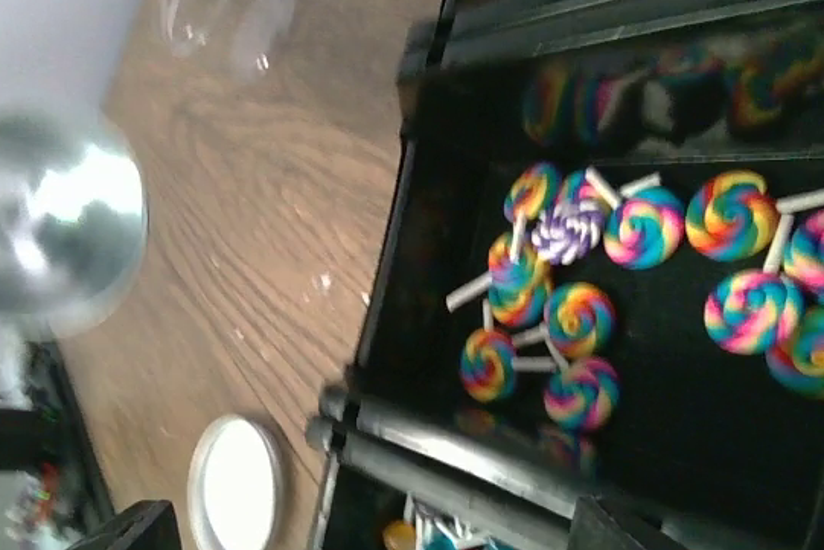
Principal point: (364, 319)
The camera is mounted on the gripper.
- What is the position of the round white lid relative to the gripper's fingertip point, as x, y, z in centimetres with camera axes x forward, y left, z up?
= (25.9, 7.7, -5.4)
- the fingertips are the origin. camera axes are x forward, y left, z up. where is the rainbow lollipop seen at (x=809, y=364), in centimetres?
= (6.4, -11.9, 2.2)
